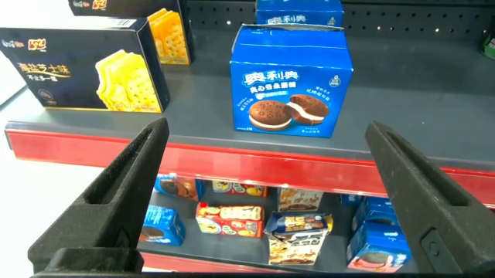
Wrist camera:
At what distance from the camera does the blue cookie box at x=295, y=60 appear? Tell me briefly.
It's roughly 214 mm from the lens.
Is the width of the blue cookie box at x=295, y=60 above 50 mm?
Yes
